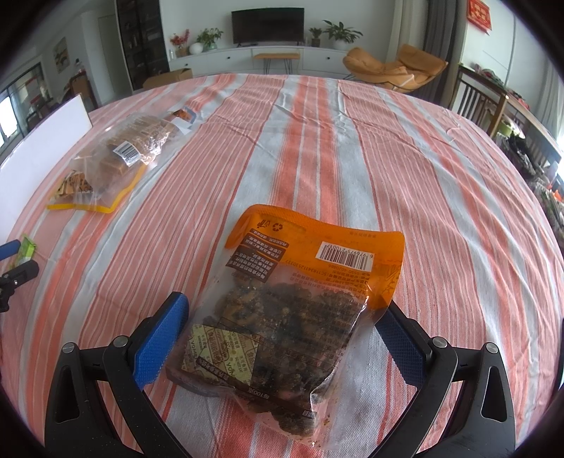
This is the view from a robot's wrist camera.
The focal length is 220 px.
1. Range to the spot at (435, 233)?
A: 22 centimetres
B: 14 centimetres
B
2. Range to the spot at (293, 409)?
6 centimetres
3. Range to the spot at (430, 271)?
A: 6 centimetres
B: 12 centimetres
B
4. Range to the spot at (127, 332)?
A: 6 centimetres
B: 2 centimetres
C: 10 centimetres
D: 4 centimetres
C
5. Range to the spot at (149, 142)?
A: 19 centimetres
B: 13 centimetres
A
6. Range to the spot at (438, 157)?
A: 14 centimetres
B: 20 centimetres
B
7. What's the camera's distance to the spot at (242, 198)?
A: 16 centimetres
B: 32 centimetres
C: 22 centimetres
A
